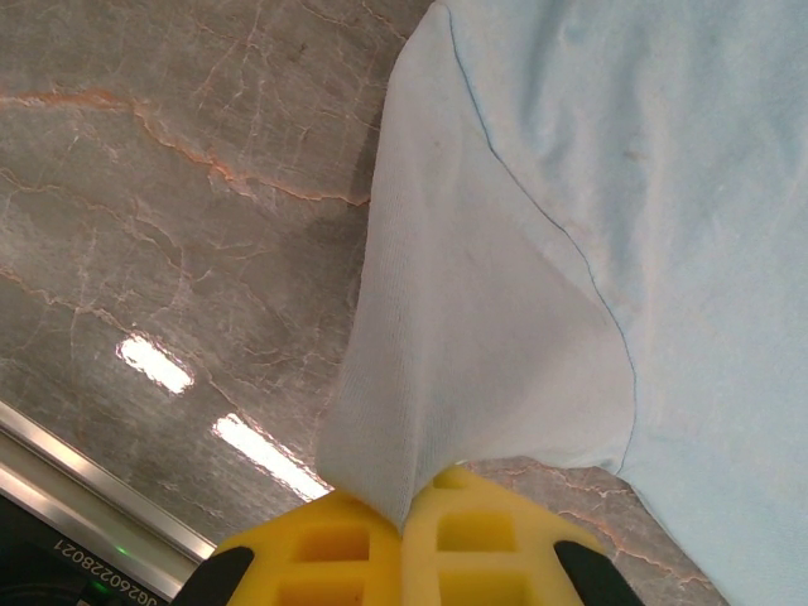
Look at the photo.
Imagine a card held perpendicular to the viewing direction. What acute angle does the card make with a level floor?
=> 11 deg
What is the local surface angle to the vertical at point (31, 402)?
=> 90 deg
